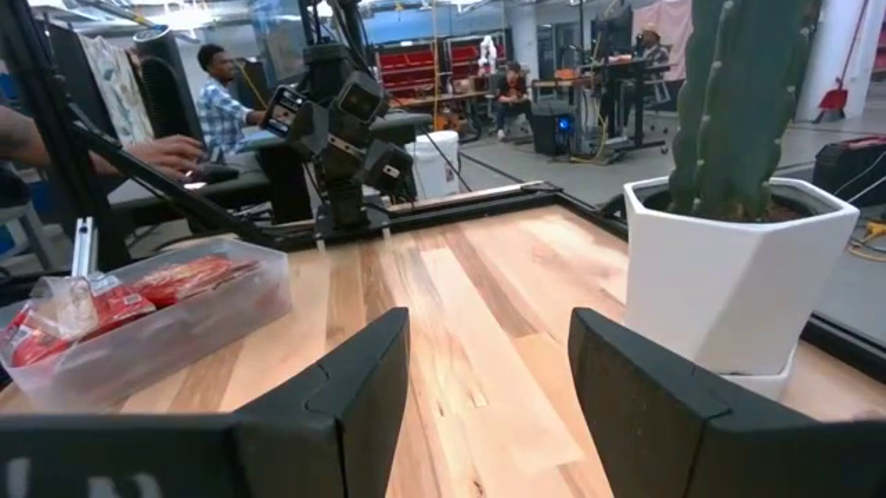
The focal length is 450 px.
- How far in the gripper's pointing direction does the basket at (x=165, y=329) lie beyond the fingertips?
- 285 mm
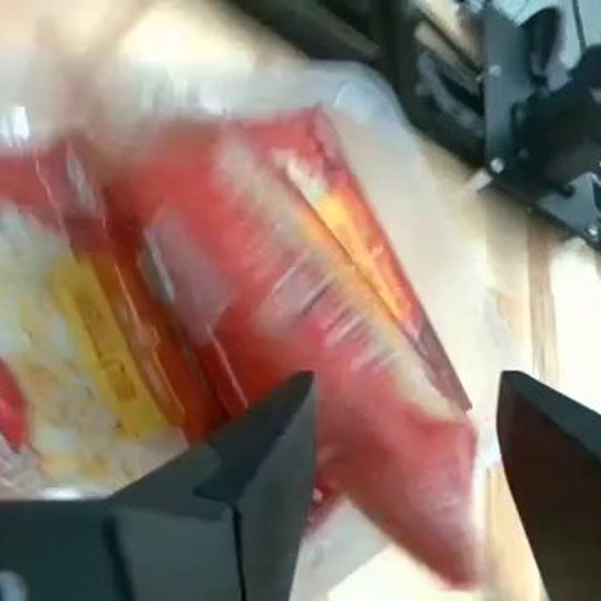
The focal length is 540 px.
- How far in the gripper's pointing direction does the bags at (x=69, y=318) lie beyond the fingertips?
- 60 mm
